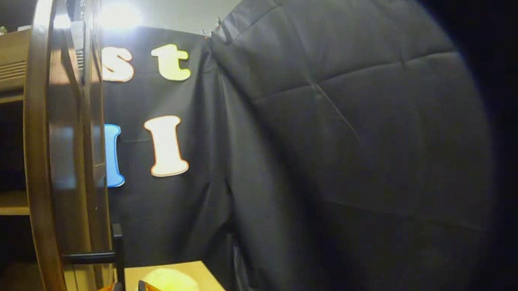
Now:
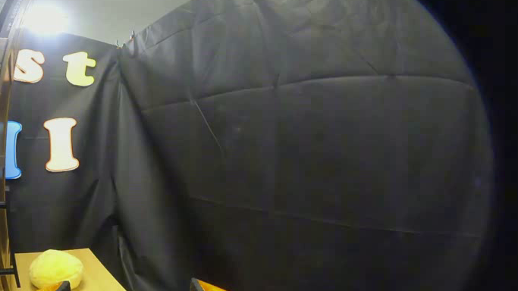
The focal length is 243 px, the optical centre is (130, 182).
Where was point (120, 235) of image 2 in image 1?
[236, 244]
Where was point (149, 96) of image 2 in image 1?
[258, 84]
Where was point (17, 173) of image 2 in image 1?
[119, 181]
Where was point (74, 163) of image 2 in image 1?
[183, 165]
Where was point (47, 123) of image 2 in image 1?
[147, 124]
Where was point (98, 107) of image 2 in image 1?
[200, 101]
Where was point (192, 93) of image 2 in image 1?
[309, 76]
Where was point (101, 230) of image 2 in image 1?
[214, 240]
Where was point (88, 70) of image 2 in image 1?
[181, 63]
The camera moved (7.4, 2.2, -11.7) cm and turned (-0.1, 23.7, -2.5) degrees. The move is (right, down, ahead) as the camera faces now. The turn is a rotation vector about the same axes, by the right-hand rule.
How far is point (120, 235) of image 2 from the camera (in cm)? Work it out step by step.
Same point in image 1: (236, 244)
Lens distortion: too large to triangulate
Depth ≈ 122.9 cm
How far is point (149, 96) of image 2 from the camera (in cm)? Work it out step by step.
Same point in image 1: (258, 84)
Lens distortion: too large to triangulate
Depth ≈ 104.9 cm
